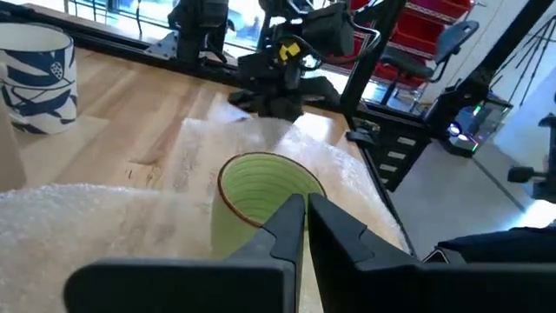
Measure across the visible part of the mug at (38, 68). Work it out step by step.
Real size ~ 12.7 cm
Edge pixels: (38, 24), (38, 133)
Apparent size = 133 - 24 = 109 px
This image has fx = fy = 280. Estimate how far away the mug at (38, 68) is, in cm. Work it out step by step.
Distance = focal length * real size / apparent size = 280 * 12.7 / 109 = 32.6 cm
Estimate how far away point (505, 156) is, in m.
2.967
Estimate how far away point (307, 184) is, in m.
0.242
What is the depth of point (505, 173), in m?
2.613
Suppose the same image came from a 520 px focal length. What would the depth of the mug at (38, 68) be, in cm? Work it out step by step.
Distance = focal length * real size / apparent size = 520 * 12.7 / 109 = 60.6 cm
